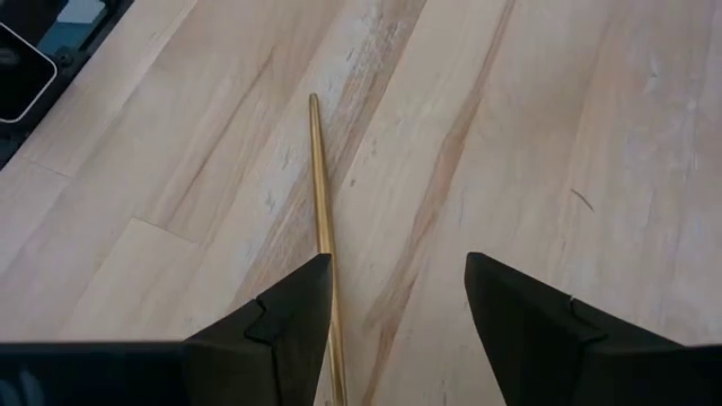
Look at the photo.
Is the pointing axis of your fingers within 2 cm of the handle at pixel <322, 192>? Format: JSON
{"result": false}
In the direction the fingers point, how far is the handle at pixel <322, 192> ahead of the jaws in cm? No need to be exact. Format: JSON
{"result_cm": 7}
